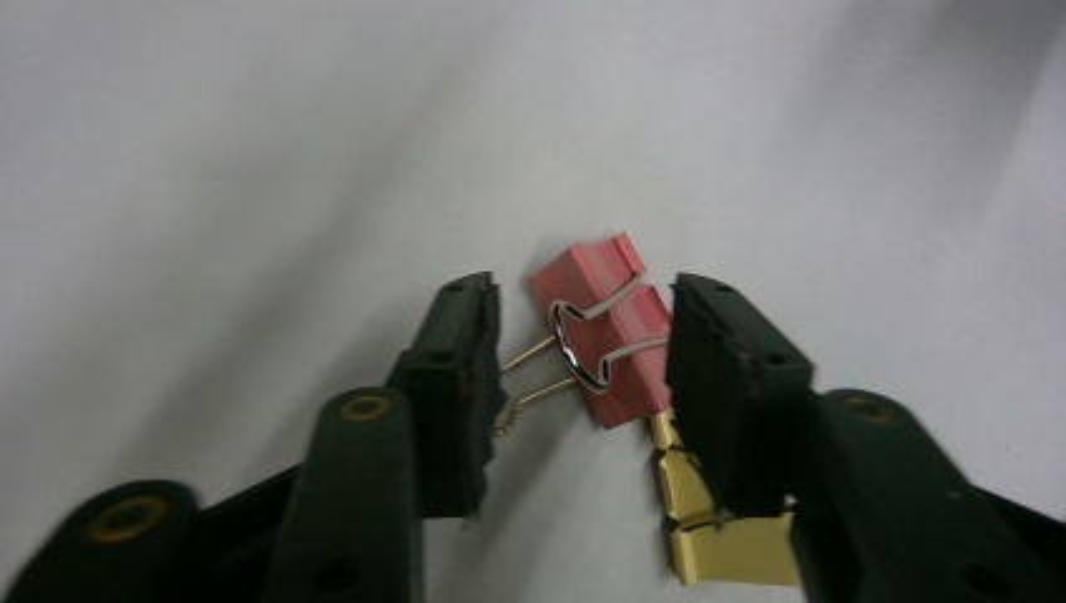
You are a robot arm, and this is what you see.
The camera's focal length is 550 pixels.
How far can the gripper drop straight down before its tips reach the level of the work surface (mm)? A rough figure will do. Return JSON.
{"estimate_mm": 25}
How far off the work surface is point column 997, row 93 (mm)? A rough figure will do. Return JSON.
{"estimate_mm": 0}
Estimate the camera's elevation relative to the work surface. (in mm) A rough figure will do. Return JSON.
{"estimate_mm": 134}
